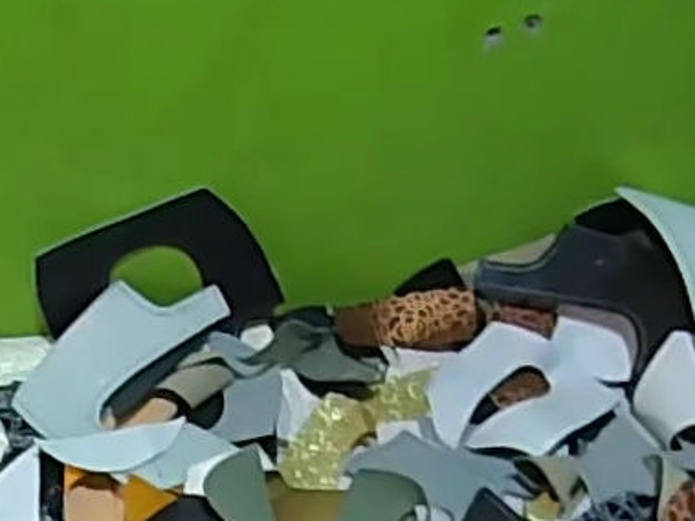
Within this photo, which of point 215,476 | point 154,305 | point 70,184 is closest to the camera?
point 215,476

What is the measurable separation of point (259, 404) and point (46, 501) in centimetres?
18.5

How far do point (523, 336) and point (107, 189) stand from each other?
1.122 feet

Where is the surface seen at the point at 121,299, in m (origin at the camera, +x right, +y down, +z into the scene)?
(-0.174, 0.030, 0.780)

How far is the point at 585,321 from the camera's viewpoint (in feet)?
2.76

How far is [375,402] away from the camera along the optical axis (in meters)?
0.82

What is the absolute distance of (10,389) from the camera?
0.76 metres

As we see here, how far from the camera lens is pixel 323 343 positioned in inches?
32.67

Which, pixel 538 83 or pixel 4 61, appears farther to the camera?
pixel 538 83

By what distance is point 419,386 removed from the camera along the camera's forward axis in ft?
2.69

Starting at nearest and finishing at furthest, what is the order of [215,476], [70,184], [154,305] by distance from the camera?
[215,476] < [70,184] < [154,305]

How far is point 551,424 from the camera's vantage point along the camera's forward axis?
796 mm

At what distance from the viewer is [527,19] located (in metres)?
0.70

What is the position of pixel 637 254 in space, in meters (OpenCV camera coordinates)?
(0.210, -0.002, 0.820)

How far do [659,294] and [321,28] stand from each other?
31.4cm

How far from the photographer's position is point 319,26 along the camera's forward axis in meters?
0.71

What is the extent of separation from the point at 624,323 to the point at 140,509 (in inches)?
15.48

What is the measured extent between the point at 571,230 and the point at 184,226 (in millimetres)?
300

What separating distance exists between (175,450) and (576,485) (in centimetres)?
27.5

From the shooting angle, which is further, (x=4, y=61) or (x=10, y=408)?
(x=10, y=408)

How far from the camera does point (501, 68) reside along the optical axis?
2.355ft

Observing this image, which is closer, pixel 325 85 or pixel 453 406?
pixel 325 85

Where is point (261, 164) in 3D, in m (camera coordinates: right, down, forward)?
(-0.063, -0.068, 0.743)
